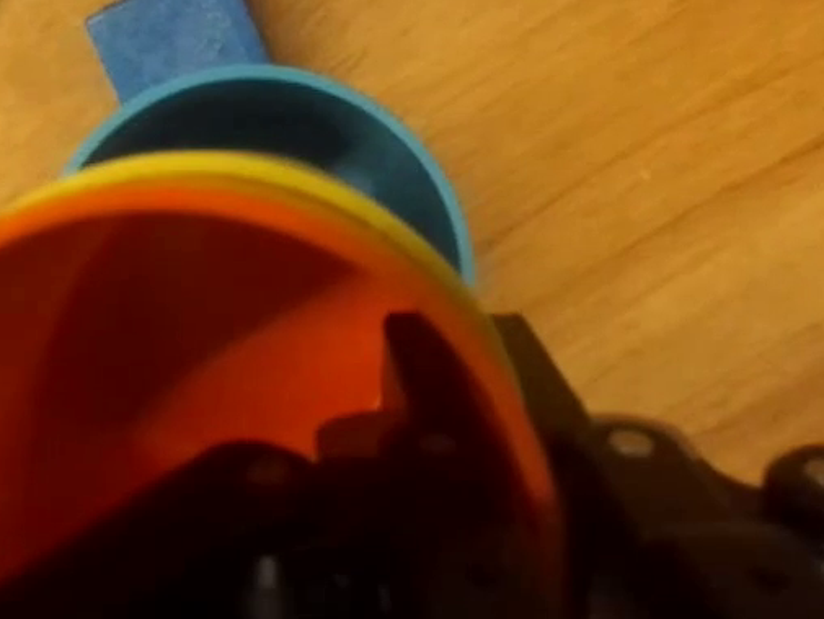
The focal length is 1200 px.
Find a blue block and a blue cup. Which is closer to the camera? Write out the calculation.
Blue block: at (172, 30), depth ≈ 25.7 cm
Blue cup: at (279, 111), depth ≈ 21.9 cm
Comparison: 21.9 < 25.7
Closer: blue cup
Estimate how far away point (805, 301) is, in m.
0.285
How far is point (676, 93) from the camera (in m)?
0.280
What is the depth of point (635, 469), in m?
0.123
